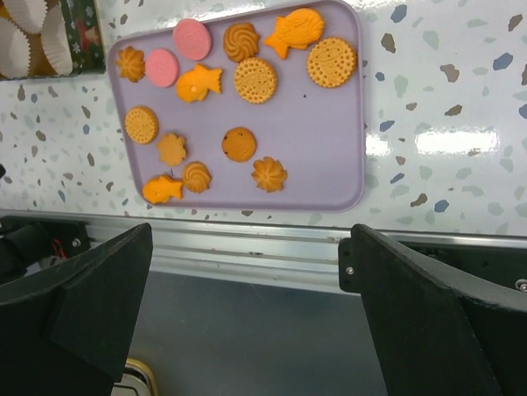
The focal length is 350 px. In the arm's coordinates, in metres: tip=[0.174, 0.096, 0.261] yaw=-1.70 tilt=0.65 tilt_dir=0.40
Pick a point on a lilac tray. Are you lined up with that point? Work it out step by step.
Lilac tray: at (308, 128)
Spot straight below the gripper: (336, 137)
Offset right in the image ≈ -0.030 m
Offset up in the image ≈ 0.008 m
Image right, in the arm's axes = (cos(yaw), sin(yaw)) = (cos(-1.70), sin(-1.70)) = (-0.129, -0.992)
Image up, in the arm's axes = (-sin(yaw), cos(yaw)) = (0.992, -0.129)
Move = offset right × image right + offset up × image up = -0.030 × (-0.129, -0.992) + 0.008 × (0.992, -0.129) = (0.012, 0.029) m
Target = tip + move = (0.174, 0.096) + (0.012, 0.029) = (0.186, 0.125) m
Length of the move = √(0.012² + 0.029²) = 0.031 m
Lined up (within 0.02 m)? 0.031 ≥ 0.02, so no
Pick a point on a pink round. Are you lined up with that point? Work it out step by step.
Pink round: at (191, 36)
Spot straight below the gripper: (336, 137)
Offset right in the image ≈ -0.160 m
Offset up in the image ≈ 0.104 m
Image right, in the arm's axes = (cos(yaw), sin(yaw)) = (cos(-1.70), sin(-1.70)) = (-0.129, -0.992)
Image up, in the arm's axes = (-sin(yaw), cos(yaw)) = (0.992, -0.129)
Move = offset right × image right + offset up × image up = -0.160 × (-0.129, -0.992) + 0.104 × (0.992, -0.129) = (0.124, 0.145) m
Target = tip + move = (0.174, 0.096) + (0.124, 0.145) = (0.298, 0.241) m
Length of the move = √(0.124² + 0.145²) = 0.191 m
Lined up (within 0.02 m)? 0.191 ≥ 0.02, so no
